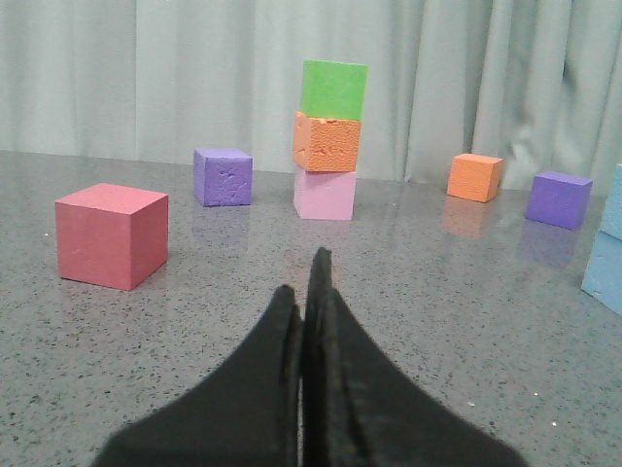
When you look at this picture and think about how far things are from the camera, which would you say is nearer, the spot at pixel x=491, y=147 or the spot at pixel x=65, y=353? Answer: I'd say the spot at pixel x=65, y=353.
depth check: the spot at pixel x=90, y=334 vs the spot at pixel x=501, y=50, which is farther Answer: The spot at pixel x=501, y=50.
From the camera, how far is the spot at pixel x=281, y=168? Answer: Close to 31.3 inches.
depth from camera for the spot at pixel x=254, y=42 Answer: About 29.1 inches.
